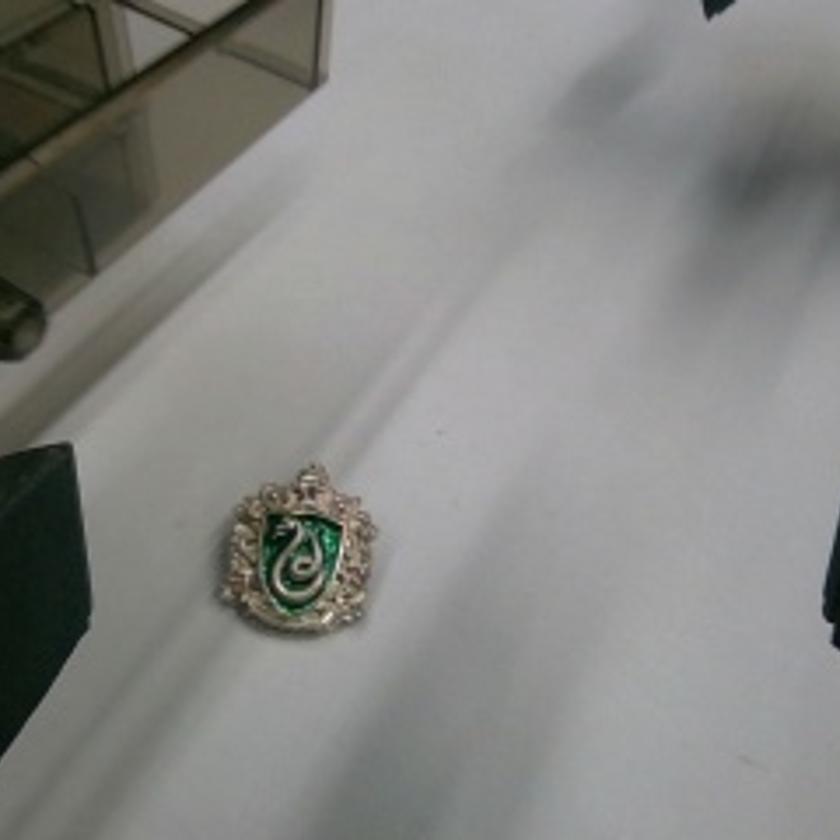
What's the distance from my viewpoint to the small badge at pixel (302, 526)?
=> Around 7 inches.
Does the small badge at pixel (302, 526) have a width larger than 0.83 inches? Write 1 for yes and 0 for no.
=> 1
